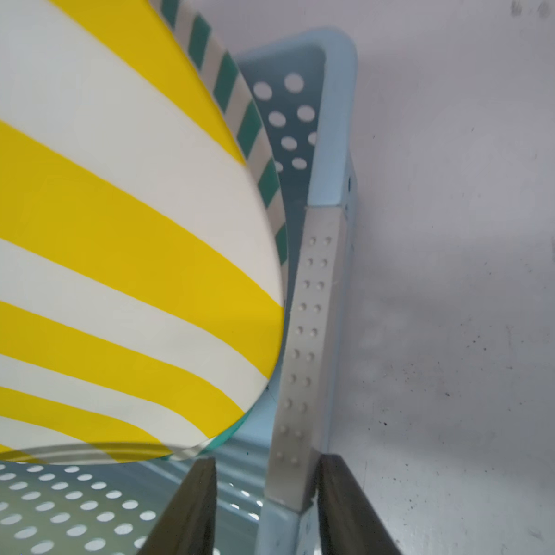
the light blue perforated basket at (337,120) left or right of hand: Right.
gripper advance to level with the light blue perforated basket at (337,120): 2.0 inches.
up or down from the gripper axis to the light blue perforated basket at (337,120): Up.
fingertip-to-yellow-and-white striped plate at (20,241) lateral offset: Left by 2.4 inches.
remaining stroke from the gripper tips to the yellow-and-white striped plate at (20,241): 0.8 inches.
